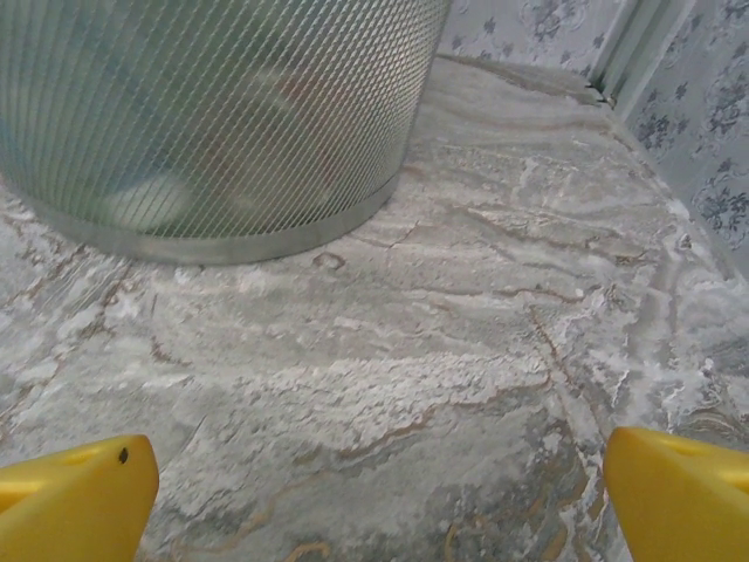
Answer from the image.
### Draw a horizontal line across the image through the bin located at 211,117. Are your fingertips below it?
yes

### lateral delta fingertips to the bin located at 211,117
left by 2.2 in

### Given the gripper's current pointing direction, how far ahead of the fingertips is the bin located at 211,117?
~3.7 in

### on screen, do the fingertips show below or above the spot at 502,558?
above

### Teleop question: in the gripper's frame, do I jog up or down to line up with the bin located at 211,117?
up

